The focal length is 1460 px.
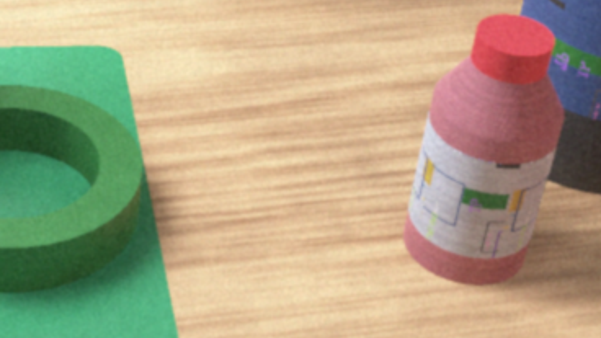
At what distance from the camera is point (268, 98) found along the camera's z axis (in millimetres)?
711

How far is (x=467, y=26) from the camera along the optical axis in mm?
787

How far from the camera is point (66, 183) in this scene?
0.639 m

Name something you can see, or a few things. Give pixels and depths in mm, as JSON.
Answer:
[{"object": "bottle", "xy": [485, 155], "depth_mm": 582}]

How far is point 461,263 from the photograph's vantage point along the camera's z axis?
0.616 meters
